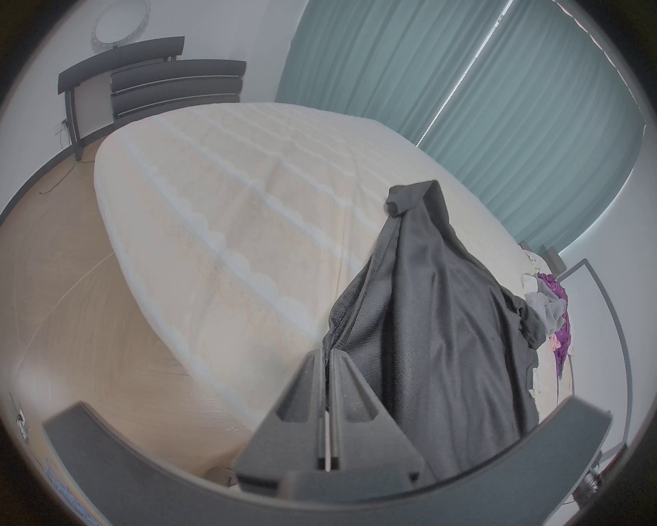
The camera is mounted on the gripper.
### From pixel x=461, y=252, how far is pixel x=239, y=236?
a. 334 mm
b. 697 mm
a

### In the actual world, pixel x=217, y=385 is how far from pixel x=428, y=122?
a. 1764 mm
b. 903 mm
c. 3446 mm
a

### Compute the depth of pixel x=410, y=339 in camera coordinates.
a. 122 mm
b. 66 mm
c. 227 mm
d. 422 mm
a

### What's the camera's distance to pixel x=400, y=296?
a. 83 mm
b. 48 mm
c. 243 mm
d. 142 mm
d

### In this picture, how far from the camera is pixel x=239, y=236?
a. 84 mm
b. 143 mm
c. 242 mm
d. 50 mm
b

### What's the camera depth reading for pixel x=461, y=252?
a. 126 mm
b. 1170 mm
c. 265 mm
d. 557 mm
c

